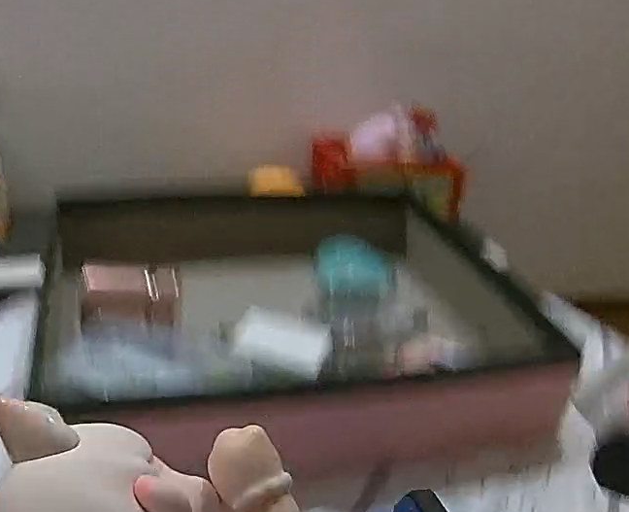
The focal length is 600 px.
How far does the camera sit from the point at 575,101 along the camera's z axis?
64.29 inches

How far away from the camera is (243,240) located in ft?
1.46

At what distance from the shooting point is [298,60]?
52.64 inches

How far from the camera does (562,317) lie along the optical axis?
43.7cm

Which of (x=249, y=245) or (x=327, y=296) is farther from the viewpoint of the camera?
(x=249, y=245)

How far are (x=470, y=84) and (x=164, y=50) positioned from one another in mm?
778

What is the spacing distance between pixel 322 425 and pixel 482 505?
8.9cm

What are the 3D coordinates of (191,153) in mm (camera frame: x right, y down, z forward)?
(-276, -241, 1348)

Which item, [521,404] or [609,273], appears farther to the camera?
[609,273]

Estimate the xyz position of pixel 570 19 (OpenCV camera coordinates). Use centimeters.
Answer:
(75.2, -68.2, 151.4)

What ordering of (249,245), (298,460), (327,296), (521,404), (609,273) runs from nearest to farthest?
1. (298,460)
2. (521,404)
3. (327,296)
4. (249,245)
5. (609,273)

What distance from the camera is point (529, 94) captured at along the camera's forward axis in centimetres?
157.4

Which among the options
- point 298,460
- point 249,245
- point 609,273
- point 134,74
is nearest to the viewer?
point 298,460

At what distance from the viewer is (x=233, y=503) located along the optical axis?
8.3 centimetres

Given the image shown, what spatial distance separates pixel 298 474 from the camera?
0.26 meters

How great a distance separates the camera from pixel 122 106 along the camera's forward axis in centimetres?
125.0

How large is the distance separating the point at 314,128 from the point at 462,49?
451mm

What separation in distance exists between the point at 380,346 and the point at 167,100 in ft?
3.55

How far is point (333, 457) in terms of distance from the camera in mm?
264

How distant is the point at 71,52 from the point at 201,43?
0.927 ft

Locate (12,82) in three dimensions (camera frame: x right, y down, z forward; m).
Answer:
(-0.631, -0.398, 1.142)

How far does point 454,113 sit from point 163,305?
4.450 feet

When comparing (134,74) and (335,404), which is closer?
(335,404)
